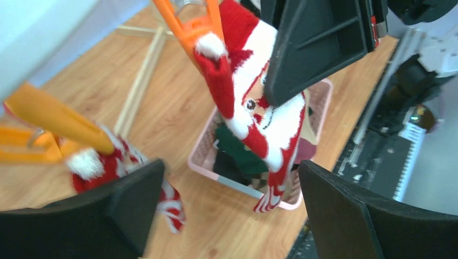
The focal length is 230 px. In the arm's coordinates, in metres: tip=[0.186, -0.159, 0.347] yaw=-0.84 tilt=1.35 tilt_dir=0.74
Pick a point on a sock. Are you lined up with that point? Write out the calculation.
Sock: pixel (277, 129)
Where the gripper would land if lowered vertically: (232, 160)
Gap right in the picture ≈ 0.025 m
Gap up in the picture ≈ 0.007 m
Picture right, in the arm's axes = (cos(yaw), sin(yaw)) = (cos(-0.84), sin(-0.84)) = (0.667, -0.745)
Picture up, in the arm's axes = (-sin(yaw), cos(yaw)) = (0.745, 0.667)
Move = gap right * picture right + gap up * picture up = 0.025 * (0.667, -0.745) + 0.007 * (0.745, 0.667) = (0.022, -0.014) m
New position = tip + move = (0.186, -0.159) + (0.022, -0.014) = (0.208, -0.173) m
Distance to move = sqrt(0.022^2 + (-0.014)^2) = 0.026 m
Lined up (within 0.02 m)? 0.026 >= 0.02, so no
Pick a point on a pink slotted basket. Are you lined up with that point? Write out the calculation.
Pink slotted basket: pixel (207, 149)
Where the gripper would land if lowered vertically: (232, 160)
Gap right in the picture ≈ -0.059 m
Gap up in the picture ≈ 0.139 m
Picture right, in the arm's axes = (cos(yaw), sin(yaw)) = (cos(-0.84), sin(-0.84)) = (0.667, -0.745)
Picture up, in the arm's axes = (-sin(yaw), cos(yaw)) = (0.745, 0.667)
Move = gap right * picture right + gap up * picture up = -0.059 * (0.667, -0.745) + 0.139 * (0.745, 0.667) = (0.064, 0.137) m
New position = tip + move = (0.186, -0.159) + (0.064, 0.137) = (0.250, -0.022) m
Distance to move = sqrt(0.064^2 + 0.137^2) = 0.151 m
Lined up (within 0.02 m)? 0.151 >= 0.02, so no
